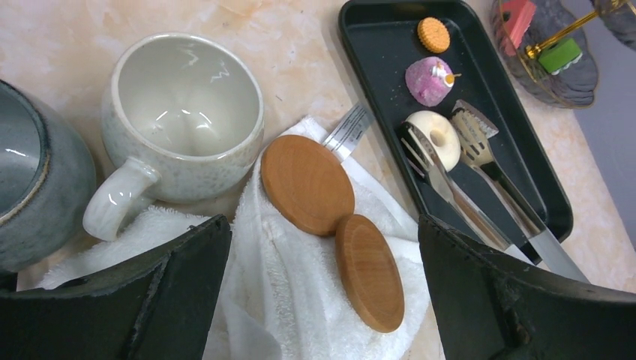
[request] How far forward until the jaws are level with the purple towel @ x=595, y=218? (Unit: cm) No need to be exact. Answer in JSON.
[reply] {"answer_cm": null}
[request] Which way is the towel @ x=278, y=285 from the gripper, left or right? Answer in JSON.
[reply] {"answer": "left"}
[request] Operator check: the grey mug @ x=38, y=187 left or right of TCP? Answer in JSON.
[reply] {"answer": "left"}
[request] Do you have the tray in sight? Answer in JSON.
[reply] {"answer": true}
